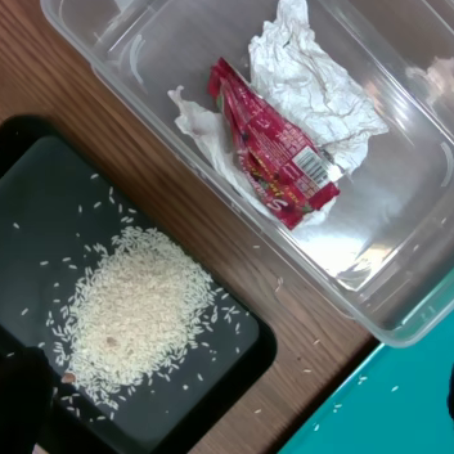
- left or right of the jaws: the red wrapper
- From what I can see, right.
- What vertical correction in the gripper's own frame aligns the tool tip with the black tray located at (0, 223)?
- Move the gripper 77 millimetres down.
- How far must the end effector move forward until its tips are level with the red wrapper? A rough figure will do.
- About 232 millimetres along the axis.
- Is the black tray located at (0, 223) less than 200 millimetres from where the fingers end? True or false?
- false
